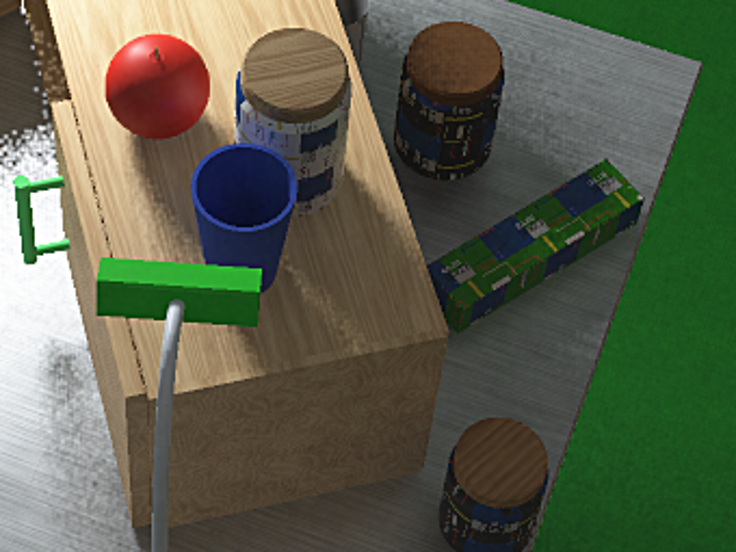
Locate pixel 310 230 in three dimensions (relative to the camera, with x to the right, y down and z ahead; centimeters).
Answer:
(-3.9, -3.1, 148.3)

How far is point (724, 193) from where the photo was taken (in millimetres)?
2849

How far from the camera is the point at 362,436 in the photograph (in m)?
1.536

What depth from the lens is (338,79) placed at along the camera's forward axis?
1399 millimetres

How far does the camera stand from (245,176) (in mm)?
1420

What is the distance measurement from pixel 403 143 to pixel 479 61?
10.1cm

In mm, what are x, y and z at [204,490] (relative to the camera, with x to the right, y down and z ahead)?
(-114, 150, 1540)

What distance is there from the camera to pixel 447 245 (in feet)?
5.633

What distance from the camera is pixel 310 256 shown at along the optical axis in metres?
1.472

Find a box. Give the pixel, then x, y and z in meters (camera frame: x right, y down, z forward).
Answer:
(533,243), at (0.125, -0.025, 1.678)

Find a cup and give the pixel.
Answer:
(243, 200)

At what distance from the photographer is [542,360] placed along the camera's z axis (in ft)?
5.474

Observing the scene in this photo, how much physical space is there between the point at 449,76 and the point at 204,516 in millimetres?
377

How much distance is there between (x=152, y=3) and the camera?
62.09 inches

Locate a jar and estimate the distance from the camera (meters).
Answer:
(449,100), 1.657 meters
